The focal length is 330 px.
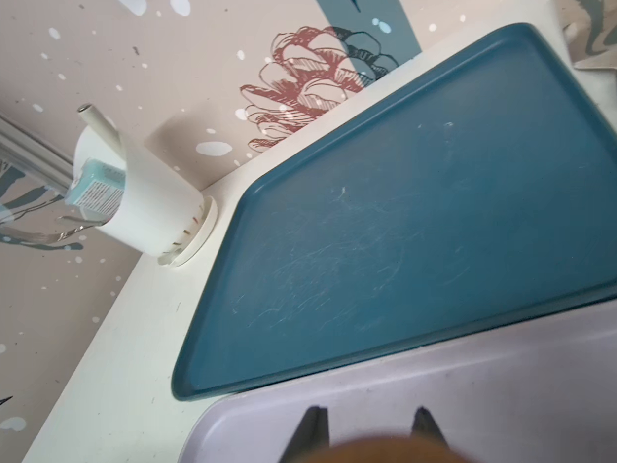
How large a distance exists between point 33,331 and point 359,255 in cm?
59.8

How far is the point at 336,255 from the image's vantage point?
280 millimetres

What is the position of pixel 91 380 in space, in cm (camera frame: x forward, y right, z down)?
(49.7, -27.9, 18.4)

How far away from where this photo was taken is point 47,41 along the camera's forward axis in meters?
0.530

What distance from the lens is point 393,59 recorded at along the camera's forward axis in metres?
0.422

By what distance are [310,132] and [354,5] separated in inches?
6.21

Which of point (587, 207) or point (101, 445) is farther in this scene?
point (101, 445)

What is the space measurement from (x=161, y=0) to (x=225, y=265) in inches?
12.68

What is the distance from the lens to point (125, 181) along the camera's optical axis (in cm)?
47.7

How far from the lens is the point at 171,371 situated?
36.9 cm

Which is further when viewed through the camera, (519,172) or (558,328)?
(519,172)

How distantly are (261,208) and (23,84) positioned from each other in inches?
17.14

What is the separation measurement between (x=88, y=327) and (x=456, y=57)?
0.707 metres

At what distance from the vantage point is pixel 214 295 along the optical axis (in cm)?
38.6

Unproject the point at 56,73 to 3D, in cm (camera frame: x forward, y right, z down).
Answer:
(56.5, -36.1, -21.7)

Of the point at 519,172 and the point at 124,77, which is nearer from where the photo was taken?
the point at 519,172

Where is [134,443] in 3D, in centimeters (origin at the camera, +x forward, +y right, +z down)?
(34.0, -15.7, 18.3)

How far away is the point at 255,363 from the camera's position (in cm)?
27.7

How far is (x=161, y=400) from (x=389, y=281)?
26.3cm

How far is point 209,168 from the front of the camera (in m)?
0.629

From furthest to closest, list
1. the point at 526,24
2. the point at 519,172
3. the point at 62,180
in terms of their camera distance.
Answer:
the point at 62,180 > the point at 526,24 > the point at 519,172

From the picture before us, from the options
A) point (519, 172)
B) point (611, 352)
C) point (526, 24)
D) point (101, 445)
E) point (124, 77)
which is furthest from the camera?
point (124, 77)

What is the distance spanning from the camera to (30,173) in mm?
667
